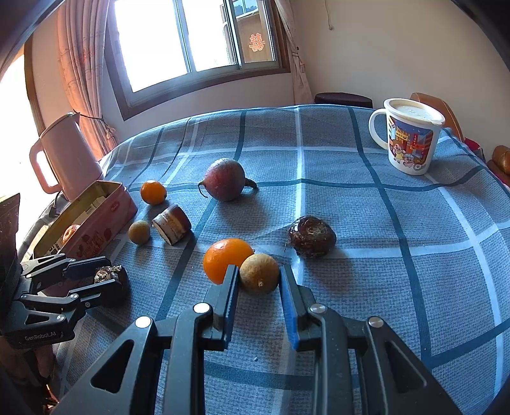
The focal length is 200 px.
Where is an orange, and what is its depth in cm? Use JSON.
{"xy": [223, 252], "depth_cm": 13.9}
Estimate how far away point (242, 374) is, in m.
0.098
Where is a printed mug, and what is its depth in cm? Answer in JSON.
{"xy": [415, 137], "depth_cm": 17.9}
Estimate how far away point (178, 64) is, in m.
1.043
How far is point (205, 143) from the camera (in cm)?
35.6
